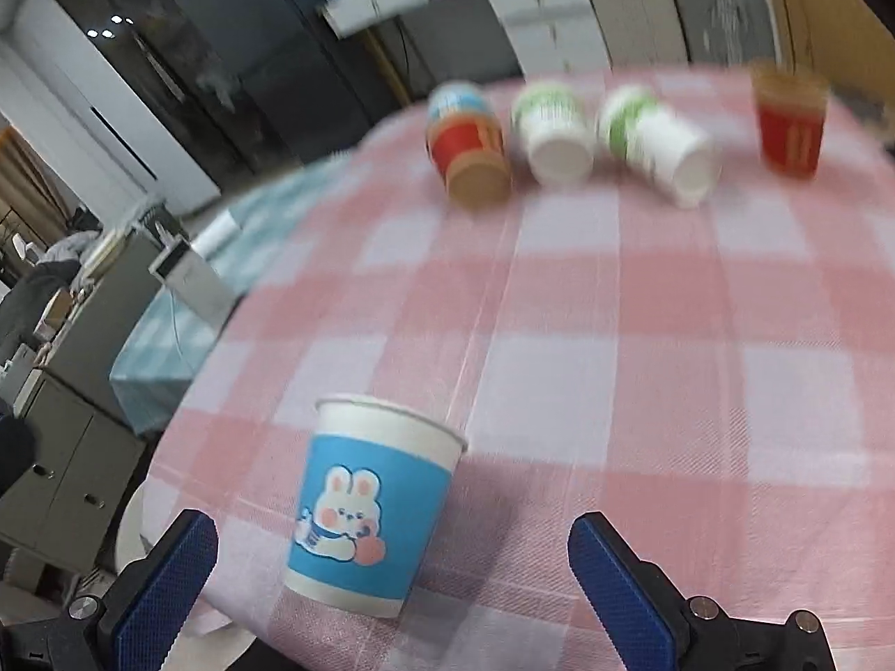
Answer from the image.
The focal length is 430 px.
[INFO] estimated depth of the adjoining teal checked cloth at (169,343): 723 millimeters
[INFO] the blue-and-white cartoon cup at (382,463) breadth: 55 millimeters
[INFO] the blue-and-white cartoon cup at (382,463) range from camera: 154 millimeters
